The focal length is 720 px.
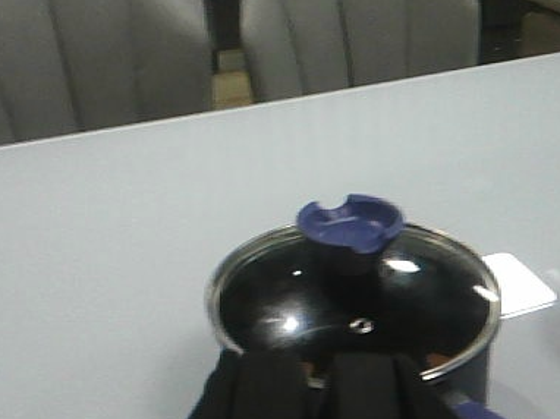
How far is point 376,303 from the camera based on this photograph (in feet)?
1.311

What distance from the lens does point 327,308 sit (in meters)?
0.402

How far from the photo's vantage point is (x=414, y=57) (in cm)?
142.0

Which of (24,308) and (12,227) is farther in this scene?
(12,227)

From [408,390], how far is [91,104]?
1320mm

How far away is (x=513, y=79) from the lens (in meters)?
0.982

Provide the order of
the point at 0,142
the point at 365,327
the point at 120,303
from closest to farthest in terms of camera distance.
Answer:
the point at 365,327
the point at 120,303
the point at 0,142

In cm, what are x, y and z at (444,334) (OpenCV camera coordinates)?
(8.8, 6.7, 37.9)

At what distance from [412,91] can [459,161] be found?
0.227 m

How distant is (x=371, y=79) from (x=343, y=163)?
70.2 cm

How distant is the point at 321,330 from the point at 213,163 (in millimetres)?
439

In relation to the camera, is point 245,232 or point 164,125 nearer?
point 245,232

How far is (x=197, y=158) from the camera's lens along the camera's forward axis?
0.815 m

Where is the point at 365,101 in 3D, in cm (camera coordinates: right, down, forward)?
(11.3, -14.1, 94.2)

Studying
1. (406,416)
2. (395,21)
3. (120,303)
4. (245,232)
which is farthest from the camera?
(395,21)

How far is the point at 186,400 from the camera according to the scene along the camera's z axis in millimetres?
472

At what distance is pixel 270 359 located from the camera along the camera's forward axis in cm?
10.8

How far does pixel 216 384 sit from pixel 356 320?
0.289m

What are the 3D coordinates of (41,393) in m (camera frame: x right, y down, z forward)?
(-0.159, 0.124, 0.492)

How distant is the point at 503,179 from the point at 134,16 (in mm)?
808

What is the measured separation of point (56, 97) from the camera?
4.353ft

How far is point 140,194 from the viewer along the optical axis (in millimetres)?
747

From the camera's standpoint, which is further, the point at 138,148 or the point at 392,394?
the point at 138,148
